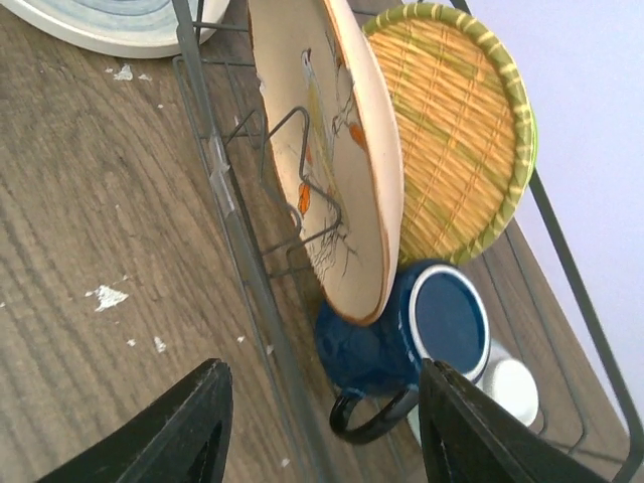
Could you work out the full three-part move from my fingertips to the tan woven-look plate at column 457, row 90?
right: 7.8 cm, up: 5.5 cm and forward: 18.0 cm
What lateral correction lines the TCP up with the dark blue mug at column 433, row 319?
right: 6.3 cm
Advance the TCP 24 cm along its approach direction: would it remain short of the dark blue mug at column 433, row 319? Return a boolean.
false
